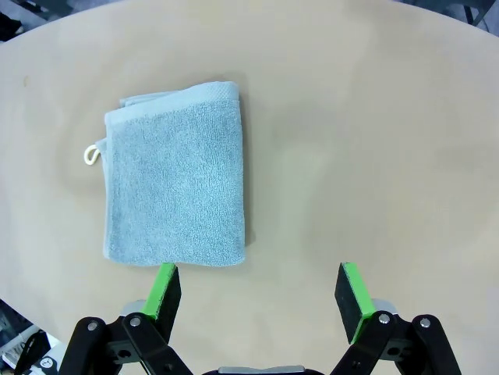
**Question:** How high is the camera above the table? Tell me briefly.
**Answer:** The camera is 29.1 cm above the table.

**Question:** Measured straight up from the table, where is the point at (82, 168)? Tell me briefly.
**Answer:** Measured up from the table, the point at (82, 168) is at 0.0 cm.

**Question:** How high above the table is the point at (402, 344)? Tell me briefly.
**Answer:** The point at (402, 344) is 19.5 cm above the table.

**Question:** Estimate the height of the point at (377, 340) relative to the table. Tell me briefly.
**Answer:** Relative to the table, the height of the point at (377, 340) is 20.1 cm.

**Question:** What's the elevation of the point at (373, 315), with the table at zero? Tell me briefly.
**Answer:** Measured up from the table, the point at (373, 315) is at 18.6 cm.

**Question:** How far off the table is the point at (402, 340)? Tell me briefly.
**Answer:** Relative to the table, the height of the point at (402, 340) is 19.5 cm.

